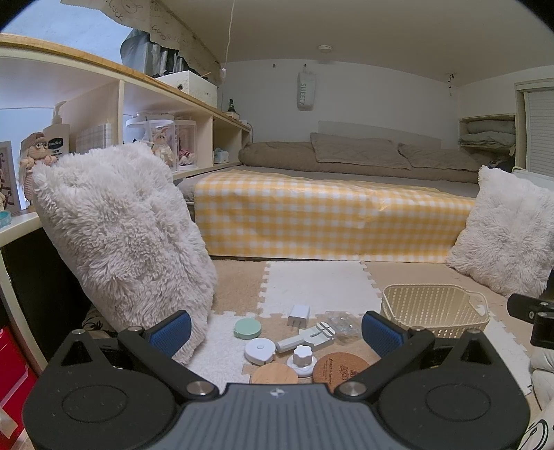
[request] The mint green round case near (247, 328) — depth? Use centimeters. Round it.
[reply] 46 cm.
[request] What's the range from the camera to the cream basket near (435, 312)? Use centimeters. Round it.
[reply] 44 cm.
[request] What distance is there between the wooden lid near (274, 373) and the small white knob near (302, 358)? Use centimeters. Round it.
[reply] 5 cm.
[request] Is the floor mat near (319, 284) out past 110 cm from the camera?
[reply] No.
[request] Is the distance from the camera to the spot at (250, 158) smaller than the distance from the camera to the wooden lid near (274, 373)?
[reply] No.
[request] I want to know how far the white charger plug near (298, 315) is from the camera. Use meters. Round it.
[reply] 0.49 m.
